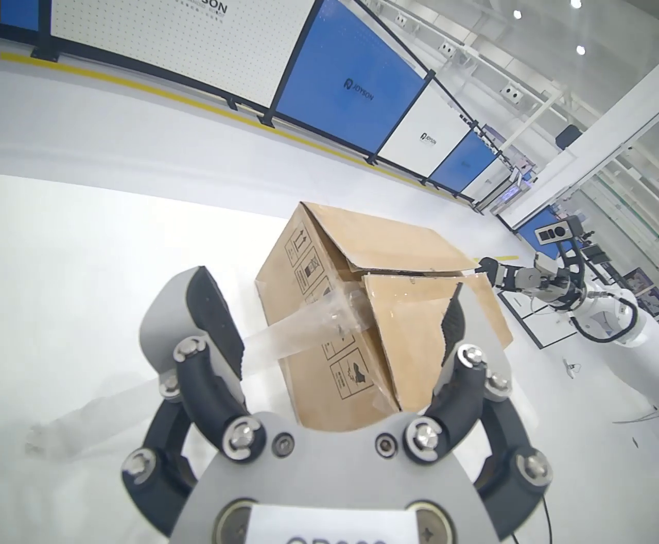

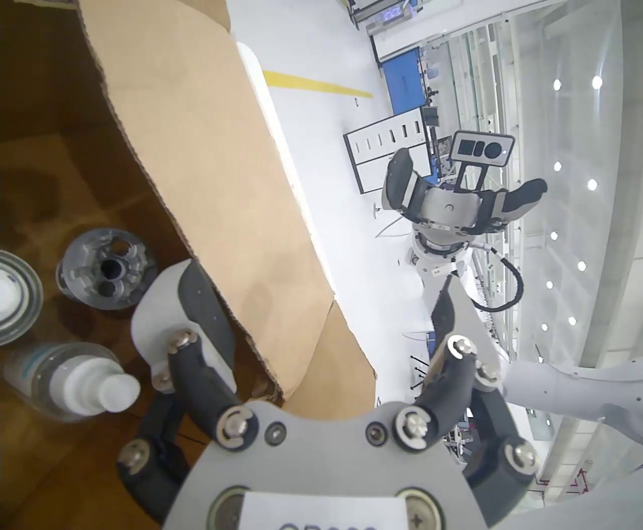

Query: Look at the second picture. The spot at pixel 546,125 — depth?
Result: It's 4.51 meters away.
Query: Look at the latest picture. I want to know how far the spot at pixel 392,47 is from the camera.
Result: Estimated at 4.36 meters.
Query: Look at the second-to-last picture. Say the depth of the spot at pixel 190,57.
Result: Maybe 1.57 meters.
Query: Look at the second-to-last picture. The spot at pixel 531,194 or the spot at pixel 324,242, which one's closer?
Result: The spot at pixel 324,242 is in front.
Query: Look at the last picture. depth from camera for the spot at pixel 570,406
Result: The camera is 0.42 meters from the spot at pixel 570,406.
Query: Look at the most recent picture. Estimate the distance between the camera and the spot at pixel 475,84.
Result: The depth is 4.66 meters.
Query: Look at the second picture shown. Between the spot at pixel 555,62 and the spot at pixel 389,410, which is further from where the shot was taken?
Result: The spot at pixel 555,62, it's more distant.
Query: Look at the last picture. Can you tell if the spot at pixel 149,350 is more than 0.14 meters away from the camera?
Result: no
